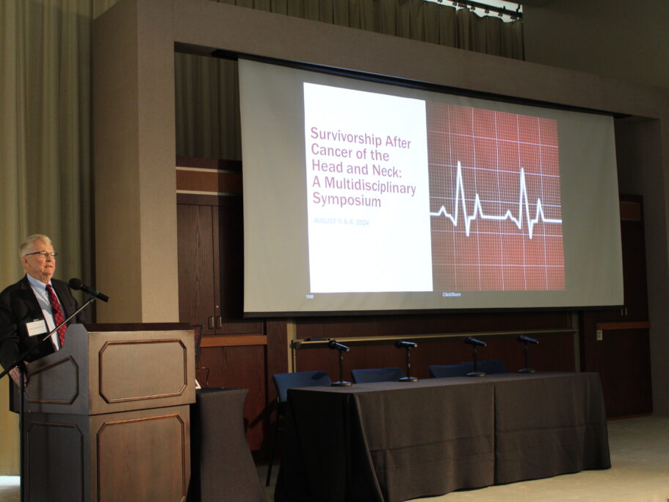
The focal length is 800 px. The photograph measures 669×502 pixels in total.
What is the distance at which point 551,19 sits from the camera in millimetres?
9857

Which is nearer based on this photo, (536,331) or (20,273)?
(20,273)

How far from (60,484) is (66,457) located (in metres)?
0.13

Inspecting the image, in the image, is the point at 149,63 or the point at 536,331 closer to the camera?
the point at 149,63

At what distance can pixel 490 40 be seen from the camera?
971 cm

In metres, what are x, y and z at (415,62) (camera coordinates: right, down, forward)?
(0.72, -1.68, 7.14)

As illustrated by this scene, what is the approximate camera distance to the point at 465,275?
727 centimetres

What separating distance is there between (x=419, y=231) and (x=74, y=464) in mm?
4168

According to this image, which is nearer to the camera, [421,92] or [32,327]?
[32,327]

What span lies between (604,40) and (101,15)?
6.00 metres

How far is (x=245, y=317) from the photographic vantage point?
6.08 metres

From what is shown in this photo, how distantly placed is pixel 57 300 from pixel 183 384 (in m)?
0.95

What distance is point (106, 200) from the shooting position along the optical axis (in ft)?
19.8

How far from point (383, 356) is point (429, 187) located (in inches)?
61.2

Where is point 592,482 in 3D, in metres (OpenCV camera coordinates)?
(1.60, 1.44, 4.96)

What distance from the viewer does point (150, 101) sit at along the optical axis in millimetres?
5689

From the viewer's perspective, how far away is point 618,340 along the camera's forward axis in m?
8.49

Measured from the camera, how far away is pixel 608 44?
9424mm

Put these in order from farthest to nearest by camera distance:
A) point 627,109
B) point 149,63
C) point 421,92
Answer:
point 627,109 > point 421,92 > point 149,63

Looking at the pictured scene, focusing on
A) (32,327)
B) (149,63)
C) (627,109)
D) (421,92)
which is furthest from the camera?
(627,109)

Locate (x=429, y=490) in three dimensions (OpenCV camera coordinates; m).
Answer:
(0.55, 1.38, 4.61)

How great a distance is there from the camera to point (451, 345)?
7.32m

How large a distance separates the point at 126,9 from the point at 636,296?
238 inches
